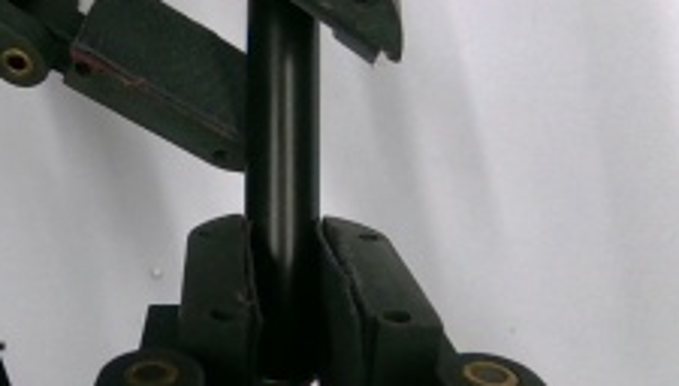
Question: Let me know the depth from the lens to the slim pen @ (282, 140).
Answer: ~8.9 cm

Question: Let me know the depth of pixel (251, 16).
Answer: ~9.1 cm

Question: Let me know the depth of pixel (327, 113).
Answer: ~18.6 cm

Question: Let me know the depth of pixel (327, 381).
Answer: ~8.7 cm

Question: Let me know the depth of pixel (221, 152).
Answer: ~11.2 cm

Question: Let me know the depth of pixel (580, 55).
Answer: ~19.0 cm

